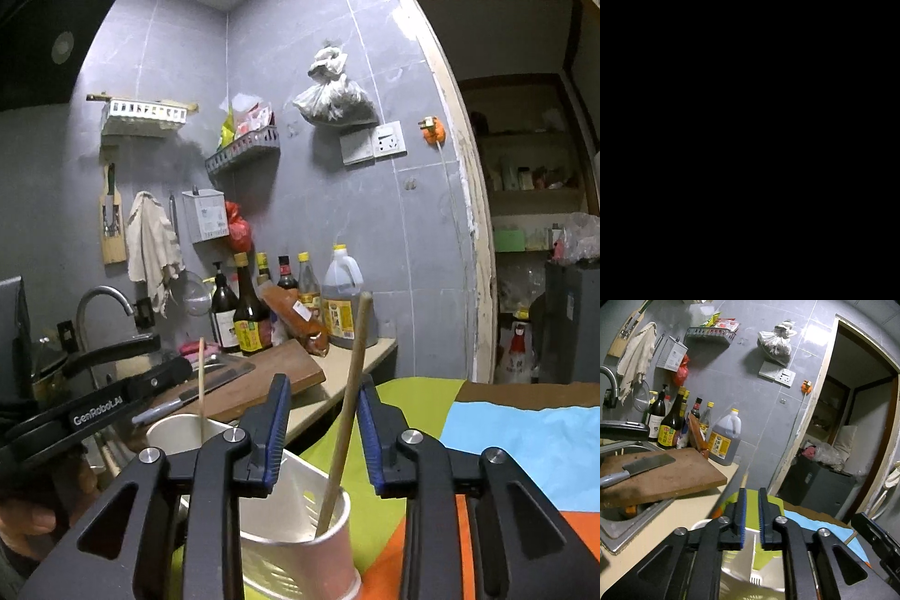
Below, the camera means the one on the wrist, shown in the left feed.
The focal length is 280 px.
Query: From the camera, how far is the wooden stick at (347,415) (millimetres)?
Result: About 109 mm
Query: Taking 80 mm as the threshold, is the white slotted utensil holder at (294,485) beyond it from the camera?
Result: Yes
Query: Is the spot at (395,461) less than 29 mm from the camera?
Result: No
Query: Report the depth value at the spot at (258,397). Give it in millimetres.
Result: About 417 mm
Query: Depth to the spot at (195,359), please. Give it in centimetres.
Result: About 74.8 cm
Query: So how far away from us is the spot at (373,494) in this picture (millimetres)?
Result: About 226 mm
